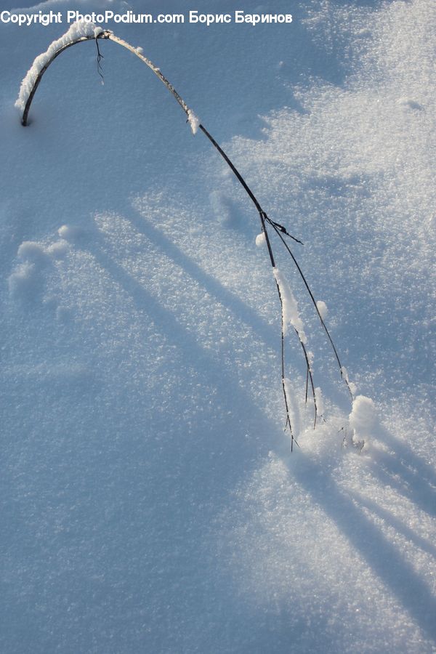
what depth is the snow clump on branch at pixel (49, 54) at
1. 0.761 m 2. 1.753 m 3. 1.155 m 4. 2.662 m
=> 3.
